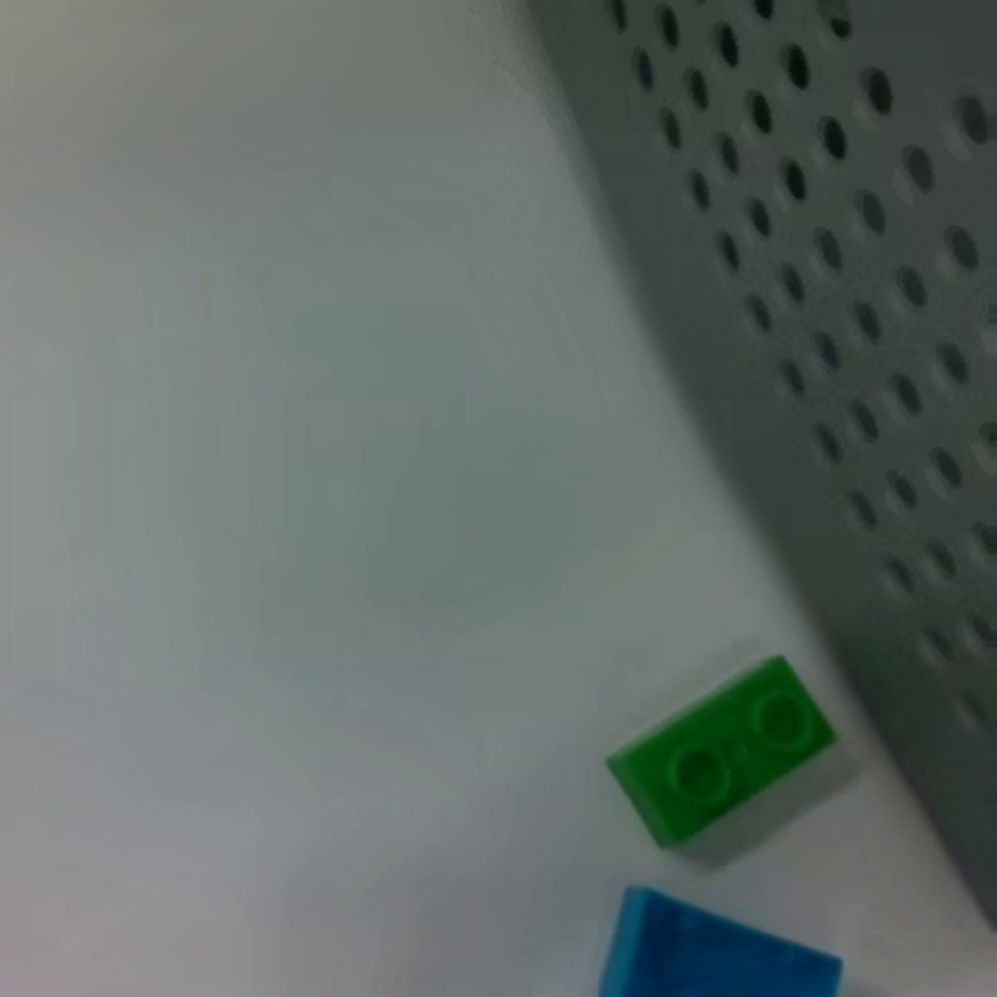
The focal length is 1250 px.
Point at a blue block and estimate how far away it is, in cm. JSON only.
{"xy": [676, 950], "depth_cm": 19.4}
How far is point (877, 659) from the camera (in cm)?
18.9
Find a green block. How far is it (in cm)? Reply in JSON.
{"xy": [709, 759], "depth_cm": 19.7}
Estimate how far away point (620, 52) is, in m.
0.194
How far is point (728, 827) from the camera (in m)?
0.203
